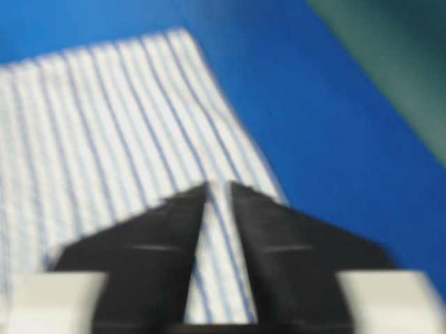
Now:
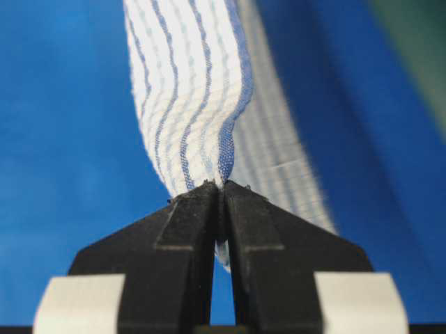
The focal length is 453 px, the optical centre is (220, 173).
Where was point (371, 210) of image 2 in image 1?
[356, 229]
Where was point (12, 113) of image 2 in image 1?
out of view
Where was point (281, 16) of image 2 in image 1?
[239, 57]
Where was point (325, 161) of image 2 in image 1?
[299, 184]
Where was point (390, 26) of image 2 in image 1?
[349, 55]
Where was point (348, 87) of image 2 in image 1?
[314, 112]
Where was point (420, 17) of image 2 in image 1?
[376, 42]
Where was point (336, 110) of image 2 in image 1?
[304, 135]
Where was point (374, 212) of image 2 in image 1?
[360, 231]
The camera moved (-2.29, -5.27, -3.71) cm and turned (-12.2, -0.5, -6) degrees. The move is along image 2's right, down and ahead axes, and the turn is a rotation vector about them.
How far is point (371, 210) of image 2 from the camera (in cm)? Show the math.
Match in image 1: (356, 229)
Lens distortion: small
Without the rotation = (356, 229) rotated by (12.2, 0.5, 6) degrees = (358, 146)
Disparity in y = 146 - 210 = -64 px
Pixels from centre = 146 - 173 = -27 px
Depth = (focal length * move down - pixels from centre * move ahead) / disparity = (453 * (-5.27) - (-27) * (-3.71)) / (-64) = (-2387.31 - 100.17) / (-64) = -2487.48 / (-64) = 38.9 cm
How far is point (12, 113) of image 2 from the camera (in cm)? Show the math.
Match in image 1: out of view, so can't triangulate
Estimated depth ~ 41.4 cm
